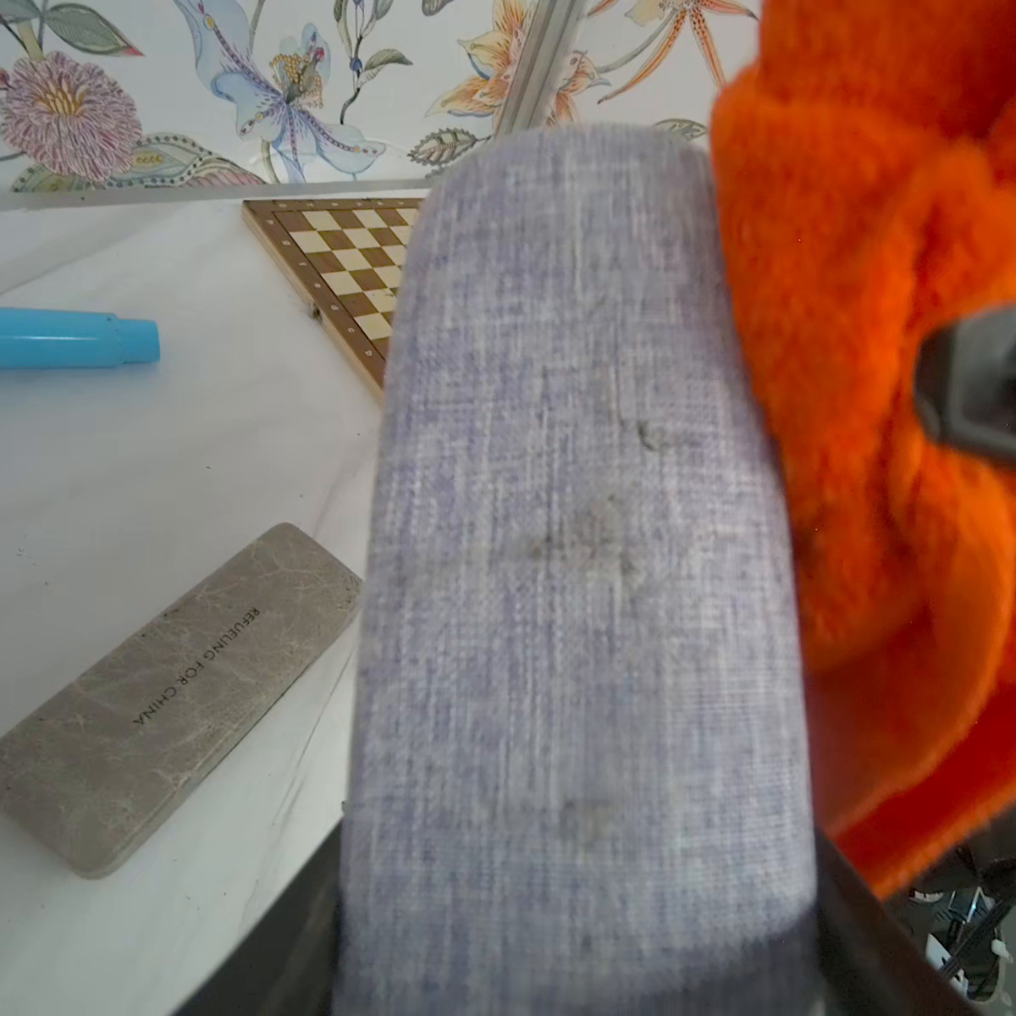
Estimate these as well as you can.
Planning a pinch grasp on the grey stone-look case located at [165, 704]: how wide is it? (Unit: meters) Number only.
0.069

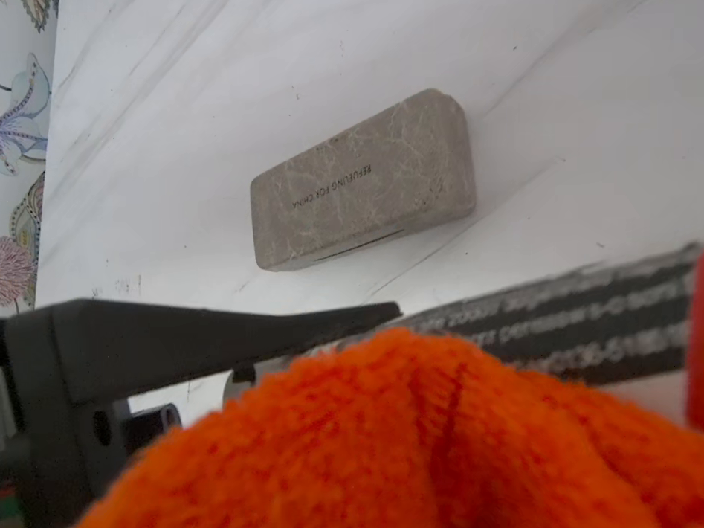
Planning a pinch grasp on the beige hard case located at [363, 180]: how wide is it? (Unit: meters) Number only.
0.070

